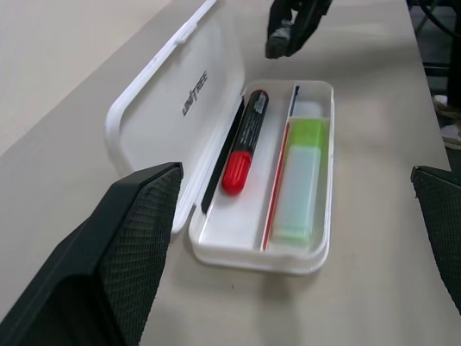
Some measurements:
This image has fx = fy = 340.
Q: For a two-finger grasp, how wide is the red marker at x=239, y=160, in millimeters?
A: About 17 mm
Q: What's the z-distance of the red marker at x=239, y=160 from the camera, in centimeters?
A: About 25.8 cm
